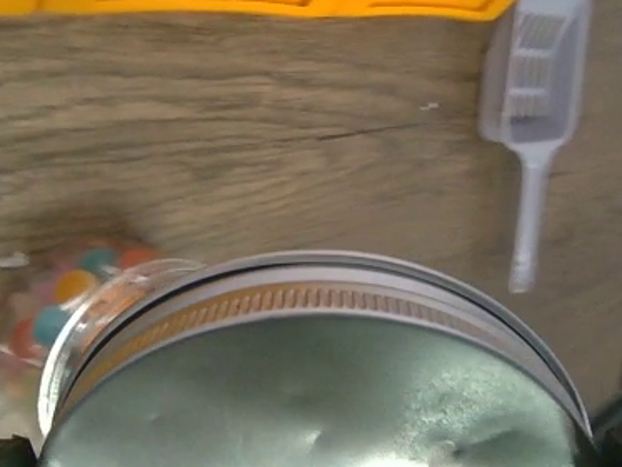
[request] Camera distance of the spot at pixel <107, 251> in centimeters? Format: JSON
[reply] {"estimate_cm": 24.8}
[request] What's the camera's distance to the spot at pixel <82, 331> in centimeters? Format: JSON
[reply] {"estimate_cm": 20.8}
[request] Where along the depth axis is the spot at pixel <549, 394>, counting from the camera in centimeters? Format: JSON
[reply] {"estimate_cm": 8.4}
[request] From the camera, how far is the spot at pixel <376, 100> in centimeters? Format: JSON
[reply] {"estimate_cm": 34.8}
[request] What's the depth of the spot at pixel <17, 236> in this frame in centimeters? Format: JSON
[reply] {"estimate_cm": 23.8}
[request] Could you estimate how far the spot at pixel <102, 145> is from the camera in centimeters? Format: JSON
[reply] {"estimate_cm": 25.2}
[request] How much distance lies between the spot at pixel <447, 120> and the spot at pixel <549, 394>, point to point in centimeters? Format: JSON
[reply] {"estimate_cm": 32.3}
